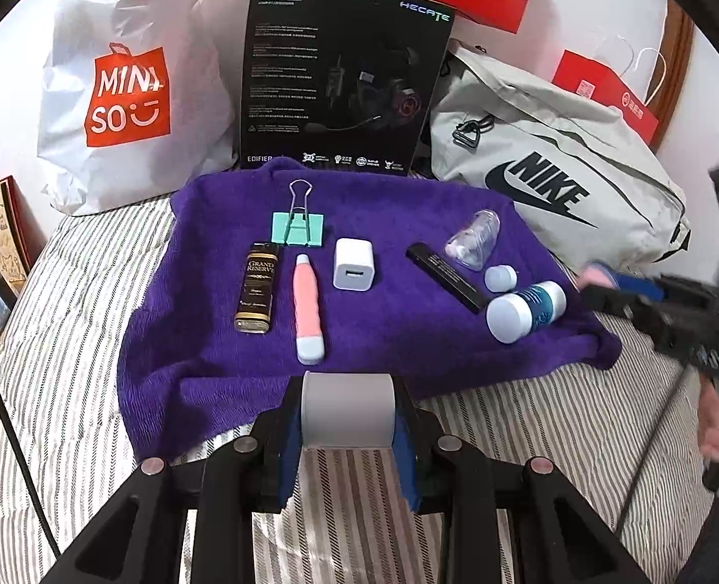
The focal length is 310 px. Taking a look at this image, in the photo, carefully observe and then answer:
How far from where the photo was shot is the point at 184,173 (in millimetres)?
265

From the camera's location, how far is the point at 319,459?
151 millimetres

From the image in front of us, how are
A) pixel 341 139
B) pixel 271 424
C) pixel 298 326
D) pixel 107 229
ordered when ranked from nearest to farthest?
pixel 271 424 → pixel 298 326 → pixel 107 229 → pixel 341 139

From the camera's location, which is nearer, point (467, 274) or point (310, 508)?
point (310, 508)

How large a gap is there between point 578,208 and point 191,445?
412 mm

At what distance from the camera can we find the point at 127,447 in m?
0.13

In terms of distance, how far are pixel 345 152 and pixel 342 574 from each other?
0.38 metres

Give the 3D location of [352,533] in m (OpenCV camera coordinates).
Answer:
(-0.002, 0.124, 0.126)

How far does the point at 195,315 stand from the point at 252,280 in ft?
0.15

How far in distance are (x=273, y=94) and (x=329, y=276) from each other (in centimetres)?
20.7

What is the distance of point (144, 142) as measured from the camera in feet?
0.66

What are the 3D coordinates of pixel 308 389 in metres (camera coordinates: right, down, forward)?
(-0.017, 0.033, 0.100)

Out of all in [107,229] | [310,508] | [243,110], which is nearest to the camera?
[310,508]

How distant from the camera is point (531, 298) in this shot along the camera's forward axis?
212 millimetres

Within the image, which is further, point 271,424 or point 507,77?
point 507,77

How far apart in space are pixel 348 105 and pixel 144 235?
0.807 ft

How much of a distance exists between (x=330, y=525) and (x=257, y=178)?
0.877 ft

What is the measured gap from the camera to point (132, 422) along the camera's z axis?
0.10 meters

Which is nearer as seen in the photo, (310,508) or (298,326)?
(310,508)

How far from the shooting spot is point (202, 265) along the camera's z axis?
20.7 cm

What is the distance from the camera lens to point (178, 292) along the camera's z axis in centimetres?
16.9

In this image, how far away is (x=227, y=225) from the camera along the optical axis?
243 millimetres

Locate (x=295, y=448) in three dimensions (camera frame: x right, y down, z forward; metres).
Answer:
(-0.019, 0.048, 0.085)
